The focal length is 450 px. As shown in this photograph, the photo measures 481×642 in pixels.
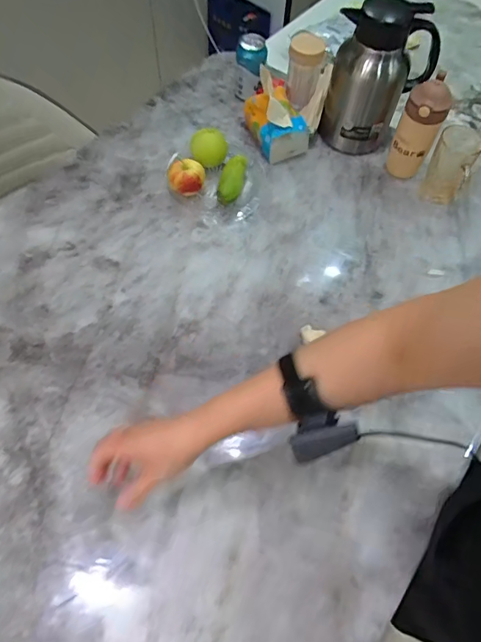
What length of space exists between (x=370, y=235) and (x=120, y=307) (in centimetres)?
48.7

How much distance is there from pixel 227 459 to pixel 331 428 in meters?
0.228

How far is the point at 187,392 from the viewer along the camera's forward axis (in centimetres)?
68.1

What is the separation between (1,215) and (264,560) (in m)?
0.742

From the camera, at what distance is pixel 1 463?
62.2 centimetres

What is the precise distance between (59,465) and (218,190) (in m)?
0.549

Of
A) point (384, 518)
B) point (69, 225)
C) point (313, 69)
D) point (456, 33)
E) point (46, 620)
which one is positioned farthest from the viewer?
point (456, 33)

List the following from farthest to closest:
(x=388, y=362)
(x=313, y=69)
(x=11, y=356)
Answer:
(x=313, y=69) → (x=11, y=356) → (x=388, y=362)

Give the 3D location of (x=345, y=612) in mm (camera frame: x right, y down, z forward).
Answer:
(131, 362, 555)

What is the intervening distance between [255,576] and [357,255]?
555 millimetres

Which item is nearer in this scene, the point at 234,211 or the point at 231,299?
the point at 231,299

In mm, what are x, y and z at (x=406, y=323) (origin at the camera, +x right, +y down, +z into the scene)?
(149, 2, 401)

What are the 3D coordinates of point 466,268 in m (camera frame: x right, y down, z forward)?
(0.425, -0.098, 0.841)

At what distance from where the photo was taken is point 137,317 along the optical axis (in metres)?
0.743

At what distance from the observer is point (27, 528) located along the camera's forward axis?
0.586 m

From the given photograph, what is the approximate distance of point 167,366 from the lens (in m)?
0.689

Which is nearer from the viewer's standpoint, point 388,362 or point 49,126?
point 388,362

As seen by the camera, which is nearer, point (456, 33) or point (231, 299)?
point (231, 299)

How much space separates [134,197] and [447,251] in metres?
0.608

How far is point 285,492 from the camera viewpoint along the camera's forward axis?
2.029 ft

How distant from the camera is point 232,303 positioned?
29.55 inches

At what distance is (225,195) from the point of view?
0.856 metres

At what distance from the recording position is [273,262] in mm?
808
